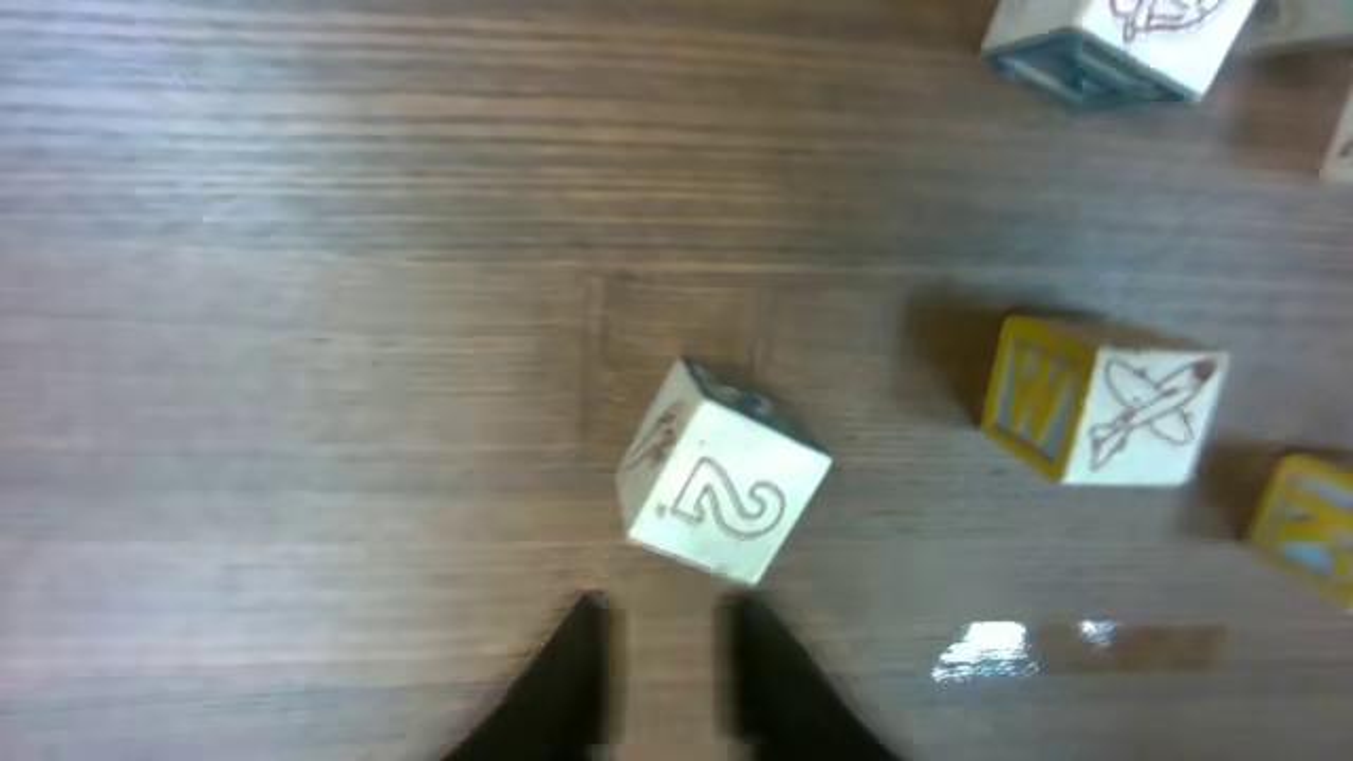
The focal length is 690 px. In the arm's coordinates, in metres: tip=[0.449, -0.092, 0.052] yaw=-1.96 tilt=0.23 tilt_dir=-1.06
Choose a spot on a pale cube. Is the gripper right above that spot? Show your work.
Pale cube: at (1106, 390)
Spot straight below the gripper: (652, 526)
Gap right in the picture ≈ 0.090 m
Gap up in the picture ≈ 0.022 m
Picture right, in the arm's axes = (cos(yaw), sin(yaw)) = (cos(-1.96), sin(-1.96)) = (-0.379, -0.925)
Picture up, in the arm's axes = (-sin(yaw), cos(yaw)) = (0.925, -0.379)
Move = gap right · picture right + gap up · picture up = 0.090 · (-0.379, -0.925) + 0.022 · (0.925, -0.379) = (-0.014, -0.092) m
New position = tip + move = (0.449, -0.092) + (-0.014, -0.092) = (0.435, -0.184) m
Length of the move = √((-0.014)² + (-0.092)²) = 0.093 m
Lined up (within 0.02 m)? 0.093 ≥ 0.02, so no
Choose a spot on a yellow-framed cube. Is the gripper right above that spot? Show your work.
Yellow-framed cube: at (1303, 521)
Spot straight below the gripper: (652, 526)
Gap right in the picture ≈ 0.173 m
Gap up in the picture ≈ -0.023 m
Picture right, in the arm's axes = (cos(yaw), sin(yaw)) = (cos(-1.96), sin(-1.96)) = (-0.379, -0.925)
Picture up, in the arm's axes = (-sin(yaw), cos(yaw)) = (0.925, -0.379)
Move = gap right · picture right + gap up · picture up = 0.173 · (-0.379, -0.925) + (-0.023) · (0.925, -0.379) = (-0.087, -0.151) m
New position = tip + move = (0.449, -0.092) + (-0.087, -0.151) = (0.362, -0.243) m
Length of the move = √((-0.087)² + (-0.151)²) = 0.174 m
Lined up (within 0.02 m)? 0.174 ≥ 0.02, so no
